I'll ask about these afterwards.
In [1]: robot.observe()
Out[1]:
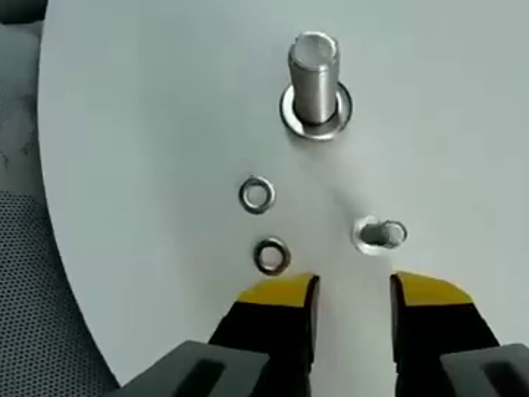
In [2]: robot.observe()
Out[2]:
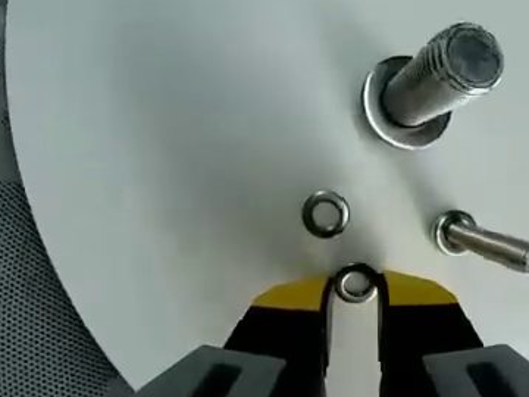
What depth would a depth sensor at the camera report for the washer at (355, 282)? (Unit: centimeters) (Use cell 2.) About 13 centimetres.
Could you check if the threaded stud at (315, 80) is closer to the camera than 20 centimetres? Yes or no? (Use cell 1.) yes
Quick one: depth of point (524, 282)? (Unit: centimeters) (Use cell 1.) Point (524, 282) sits about 13 centimetres away.
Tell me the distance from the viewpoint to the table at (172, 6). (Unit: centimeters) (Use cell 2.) That's 13 centimetres.
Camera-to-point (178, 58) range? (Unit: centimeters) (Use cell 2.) Roughly 13 centimetres from the viewpoint.
